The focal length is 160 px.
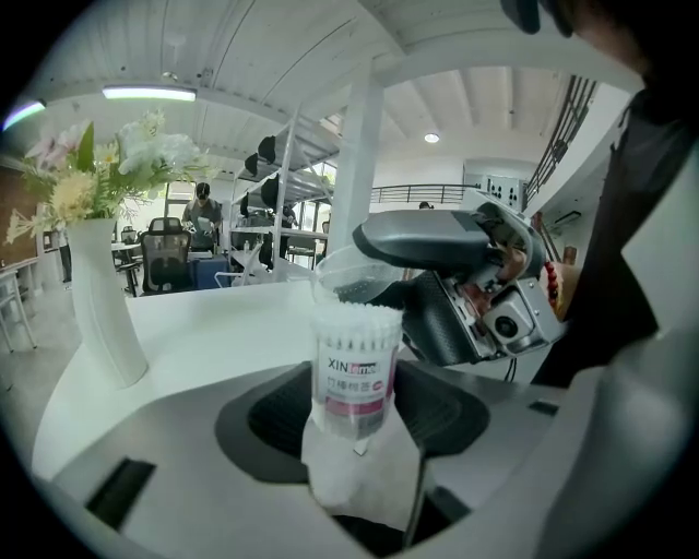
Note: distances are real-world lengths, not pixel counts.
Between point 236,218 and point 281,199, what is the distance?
1.939m

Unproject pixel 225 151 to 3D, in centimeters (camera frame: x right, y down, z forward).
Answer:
(-279.4, -293.1, 258.6)

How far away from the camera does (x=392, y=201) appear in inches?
256.76

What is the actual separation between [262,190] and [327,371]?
1227 mm

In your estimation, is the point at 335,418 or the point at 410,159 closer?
the point at 335,418

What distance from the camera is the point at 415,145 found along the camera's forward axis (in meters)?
5.293

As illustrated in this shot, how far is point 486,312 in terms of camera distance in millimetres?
106

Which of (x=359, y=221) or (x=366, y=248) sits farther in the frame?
(x=359, y=221)

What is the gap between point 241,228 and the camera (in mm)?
1696

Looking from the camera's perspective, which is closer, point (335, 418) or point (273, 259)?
point (335, 418)

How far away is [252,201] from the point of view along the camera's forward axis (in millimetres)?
1937

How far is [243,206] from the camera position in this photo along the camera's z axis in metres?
1.444

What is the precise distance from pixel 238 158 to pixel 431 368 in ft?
15.722

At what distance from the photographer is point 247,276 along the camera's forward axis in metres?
1.110

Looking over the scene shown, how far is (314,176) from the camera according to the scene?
1.167 metres

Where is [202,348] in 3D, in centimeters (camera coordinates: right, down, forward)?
(-28.5, 13.1, 24.3)

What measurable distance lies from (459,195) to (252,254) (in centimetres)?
699.3

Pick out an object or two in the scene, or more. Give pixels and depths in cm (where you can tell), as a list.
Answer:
- cotton swab container [357, 359]: 7.4 cm
- clear lid [347, 273]
